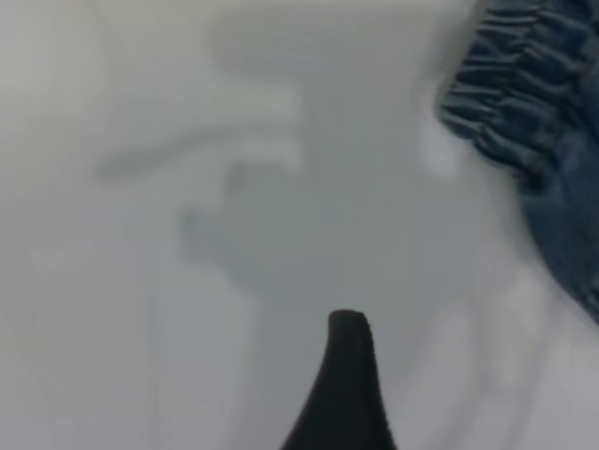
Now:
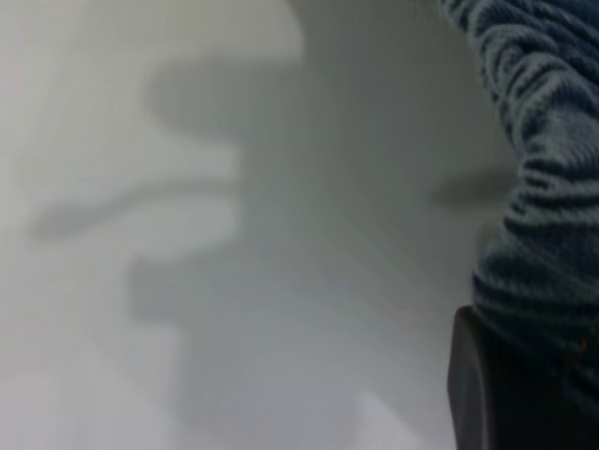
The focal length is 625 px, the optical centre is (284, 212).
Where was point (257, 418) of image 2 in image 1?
[402, 271]
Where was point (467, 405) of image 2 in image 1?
on the gripper
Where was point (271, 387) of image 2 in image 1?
[423, 246]
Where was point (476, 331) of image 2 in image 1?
on the gripper
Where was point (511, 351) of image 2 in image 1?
on the gripper
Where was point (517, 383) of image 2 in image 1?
on the gripper
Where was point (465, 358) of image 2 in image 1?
on the gripper
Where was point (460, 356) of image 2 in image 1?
on the gripper
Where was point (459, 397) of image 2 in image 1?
on the gripper
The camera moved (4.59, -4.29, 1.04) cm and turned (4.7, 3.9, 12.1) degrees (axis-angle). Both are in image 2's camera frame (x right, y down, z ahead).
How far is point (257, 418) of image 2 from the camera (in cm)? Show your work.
Match in image 1: (402, 271)
Lens distortion: small
Corrected for the turn = (402, 271) rotated by (-4.7, -3.9, -12.1) degrees = (375, 300)
Shift in x = 375 - 257 = 118 px
Pixels from centre = 375 - 284 = 91 px
Depth = (focal length * move right - pixels from centre * move ahead) / shift = (625 * 4.59 - 91 * 1.04) / 118 = (2868.75 - 94.64) / 118 = 2774.11 / 118 = 23.5 cm
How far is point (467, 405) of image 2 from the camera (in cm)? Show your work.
Match in image 1: it moves with the camera, so can't triangulate
Estimated depth ≈ 11.5 cm
